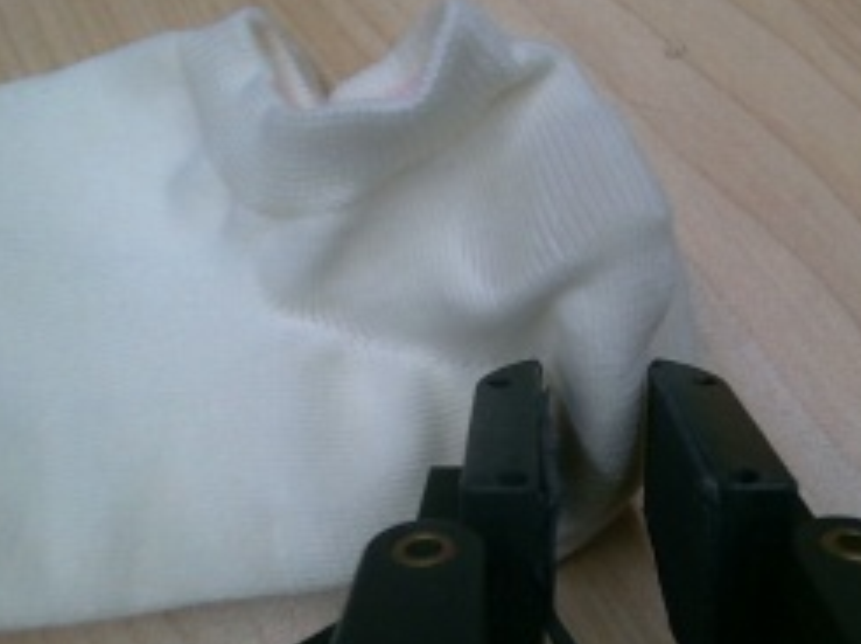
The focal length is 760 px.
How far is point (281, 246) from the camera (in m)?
0.10
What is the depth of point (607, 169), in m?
0.10
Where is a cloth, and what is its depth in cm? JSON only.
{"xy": [176, 274], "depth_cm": 9.5}
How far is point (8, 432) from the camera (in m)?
0.09
